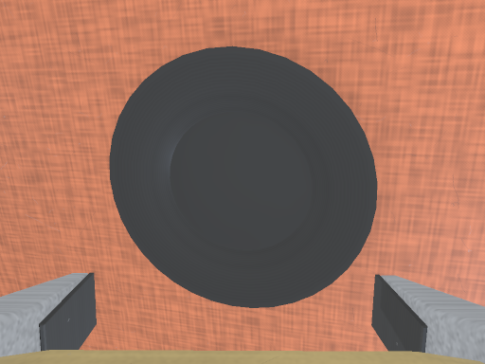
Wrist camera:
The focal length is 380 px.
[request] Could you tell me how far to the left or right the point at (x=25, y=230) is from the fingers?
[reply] left 6.0 inches
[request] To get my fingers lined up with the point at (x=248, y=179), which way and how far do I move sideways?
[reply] right 0.3 inches
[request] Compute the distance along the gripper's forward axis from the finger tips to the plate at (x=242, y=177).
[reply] 4.2 inches
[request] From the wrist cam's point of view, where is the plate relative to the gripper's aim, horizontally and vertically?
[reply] right 0.2 inches, up 0.8 inches
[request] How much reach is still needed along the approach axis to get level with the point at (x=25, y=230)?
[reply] 6.4 inches
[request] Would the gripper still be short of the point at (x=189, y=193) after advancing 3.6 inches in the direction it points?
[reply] yes
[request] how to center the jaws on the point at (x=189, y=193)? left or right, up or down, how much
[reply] left 1.1 inches, up 0.4 inches
